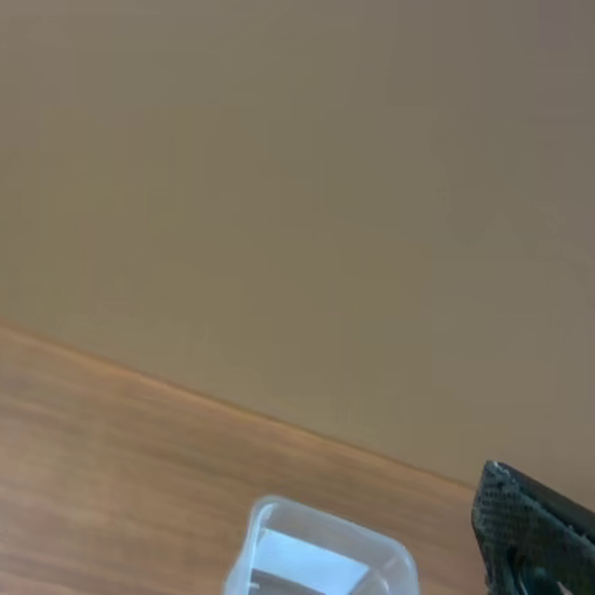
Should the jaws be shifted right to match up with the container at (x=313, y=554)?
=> Yes.
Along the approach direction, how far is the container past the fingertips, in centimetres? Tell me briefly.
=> About 22.6 cm, forward only.
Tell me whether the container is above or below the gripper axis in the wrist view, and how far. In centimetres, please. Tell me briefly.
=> That's 30.3 cm down, gripper frame.
